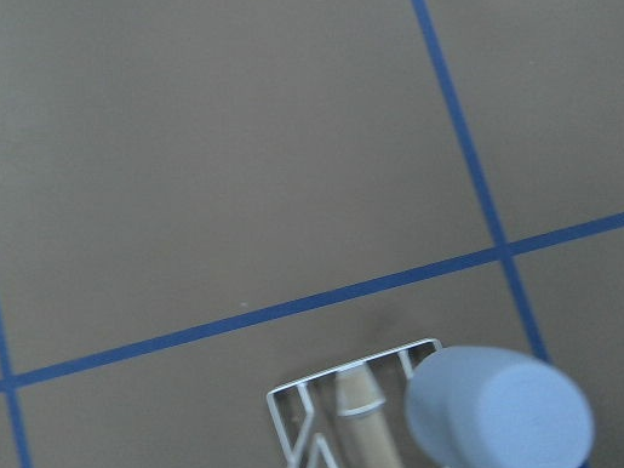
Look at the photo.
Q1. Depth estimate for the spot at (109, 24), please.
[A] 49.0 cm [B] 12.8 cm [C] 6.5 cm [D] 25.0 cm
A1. [A] 49.0 cm

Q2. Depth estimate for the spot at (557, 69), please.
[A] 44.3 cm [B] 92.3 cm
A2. [A] 44.3 cm

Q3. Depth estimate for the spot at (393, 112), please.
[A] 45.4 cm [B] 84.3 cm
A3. [A] 45.4 cm

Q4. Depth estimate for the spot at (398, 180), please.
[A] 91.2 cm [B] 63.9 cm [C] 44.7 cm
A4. [C] 44.7 cm

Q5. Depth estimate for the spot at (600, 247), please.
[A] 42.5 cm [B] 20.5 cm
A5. [A] 42.5 cm

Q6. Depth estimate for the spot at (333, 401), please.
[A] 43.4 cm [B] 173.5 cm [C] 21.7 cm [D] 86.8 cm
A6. [A] 43.4 cm

